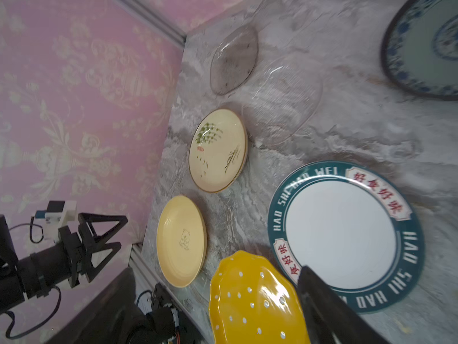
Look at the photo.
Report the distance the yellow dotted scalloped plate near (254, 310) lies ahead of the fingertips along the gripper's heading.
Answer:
It's 13.0cm.
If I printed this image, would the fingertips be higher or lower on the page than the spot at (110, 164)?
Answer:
In the image, the fingertips appear lower than the spot at (110, 164).
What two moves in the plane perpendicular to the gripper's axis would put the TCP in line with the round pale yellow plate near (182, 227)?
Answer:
The gripper should go 8.3cm left and 27.5cm down.
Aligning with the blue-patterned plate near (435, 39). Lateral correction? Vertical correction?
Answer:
Slide 26.4cm right and 11.1cm up.
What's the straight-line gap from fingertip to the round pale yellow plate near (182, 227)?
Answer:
About 43.8cm straight-line.
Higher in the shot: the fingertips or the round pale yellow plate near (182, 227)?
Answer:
In the shot, the round pale yellow plate near (182, 227) appears higher than the fingertips.
